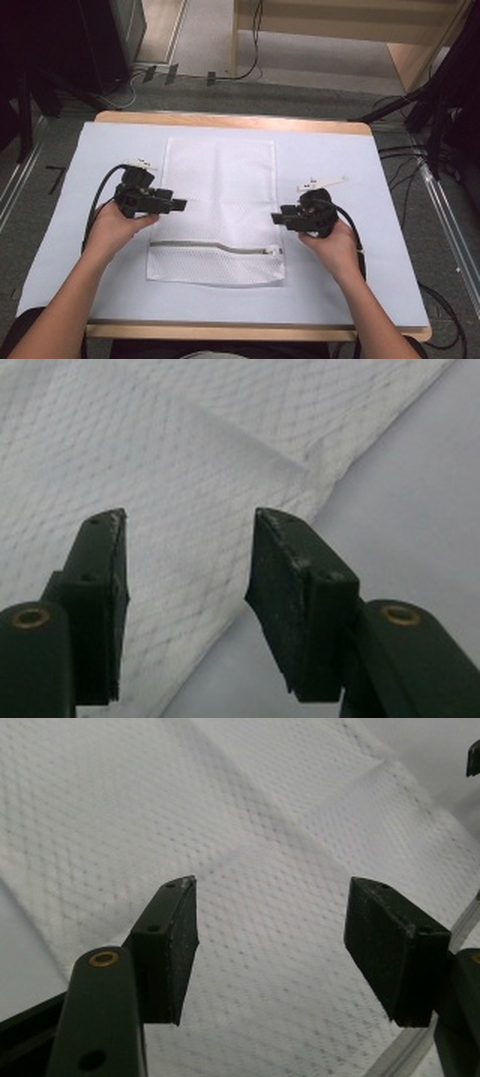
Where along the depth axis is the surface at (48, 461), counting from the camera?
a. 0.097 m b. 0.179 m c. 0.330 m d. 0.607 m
b
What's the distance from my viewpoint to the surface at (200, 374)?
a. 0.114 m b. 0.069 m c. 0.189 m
c
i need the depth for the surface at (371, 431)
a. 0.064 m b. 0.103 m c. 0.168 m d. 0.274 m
c
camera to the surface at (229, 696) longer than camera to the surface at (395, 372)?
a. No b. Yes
a
